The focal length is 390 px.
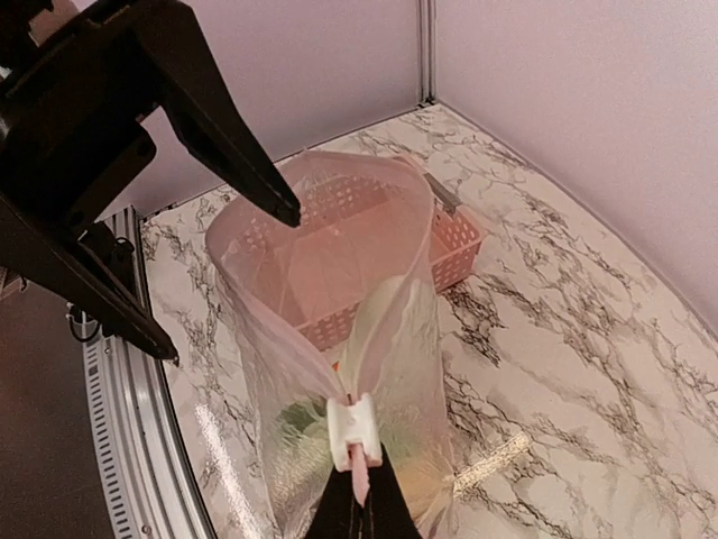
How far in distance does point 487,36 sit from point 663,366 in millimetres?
640

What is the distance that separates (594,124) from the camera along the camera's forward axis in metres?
0.509

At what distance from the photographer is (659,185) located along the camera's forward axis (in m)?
0.440

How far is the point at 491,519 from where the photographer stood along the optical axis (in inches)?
12.80

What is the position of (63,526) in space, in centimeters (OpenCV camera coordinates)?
(-38.1, 34.5, 33.4)

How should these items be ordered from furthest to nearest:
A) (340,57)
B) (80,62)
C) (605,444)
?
1. (340,57)
2. (605,444)
3. (80,62)

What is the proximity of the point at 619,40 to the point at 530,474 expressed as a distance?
577mm

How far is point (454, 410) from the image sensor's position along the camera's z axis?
0.409 meters

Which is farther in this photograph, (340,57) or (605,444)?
(340,57)

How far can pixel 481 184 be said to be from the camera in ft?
2.091

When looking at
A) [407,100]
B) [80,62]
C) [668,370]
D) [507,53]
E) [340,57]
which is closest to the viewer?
[80,62]

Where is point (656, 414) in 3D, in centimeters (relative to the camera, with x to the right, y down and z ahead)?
(38.4, 18.5, 35.3)

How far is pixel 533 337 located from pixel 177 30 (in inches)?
19.05

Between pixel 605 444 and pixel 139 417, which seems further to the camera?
pixel 139 417

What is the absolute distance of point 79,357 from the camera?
0.502 m

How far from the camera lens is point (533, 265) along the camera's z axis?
20.42 inches

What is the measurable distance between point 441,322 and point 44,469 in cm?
60.8

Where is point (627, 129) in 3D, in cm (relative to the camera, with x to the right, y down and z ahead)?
(41.9, -20.6, 45.4)

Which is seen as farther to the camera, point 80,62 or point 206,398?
point 206,398

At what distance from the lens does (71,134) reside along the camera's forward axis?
96 millimetres

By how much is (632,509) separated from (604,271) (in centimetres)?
33.9

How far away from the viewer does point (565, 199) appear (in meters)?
0.592

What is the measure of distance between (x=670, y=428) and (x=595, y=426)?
11.6 centimetres
